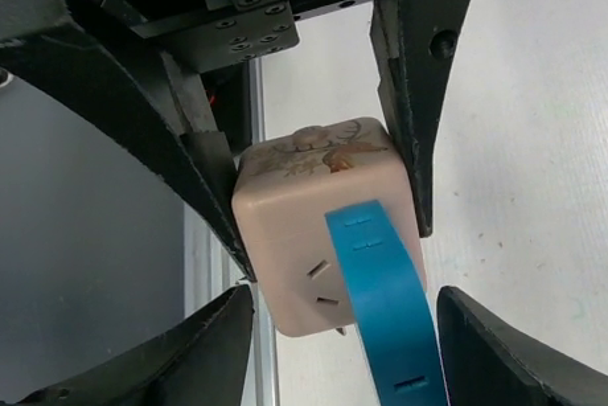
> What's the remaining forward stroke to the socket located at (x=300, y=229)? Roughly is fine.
1 inch
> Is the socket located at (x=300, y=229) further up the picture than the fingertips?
yes
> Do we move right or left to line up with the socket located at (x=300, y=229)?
left
